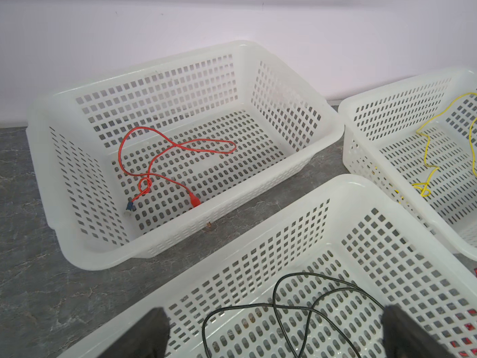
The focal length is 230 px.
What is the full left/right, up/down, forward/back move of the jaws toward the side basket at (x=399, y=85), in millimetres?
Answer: Right by 224 mm / up by 63 mm / forward by 357 mm
